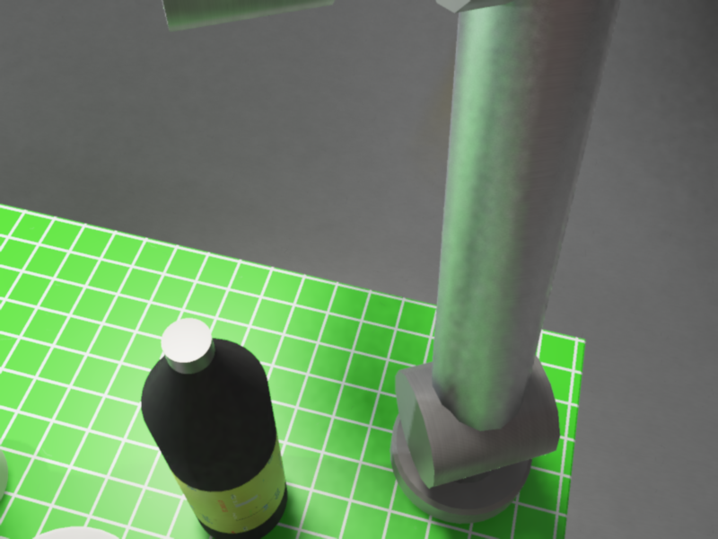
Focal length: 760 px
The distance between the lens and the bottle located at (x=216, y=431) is 50 centimeters.
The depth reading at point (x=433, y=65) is 231 centimeters.
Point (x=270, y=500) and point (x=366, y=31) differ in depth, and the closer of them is point (x=270, y=500).
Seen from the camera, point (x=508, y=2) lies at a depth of 35 centimeters.
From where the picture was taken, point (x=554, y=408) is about 62 centimeters away.
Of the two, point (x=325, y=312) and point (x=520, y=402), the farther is point (x=325, y=312).
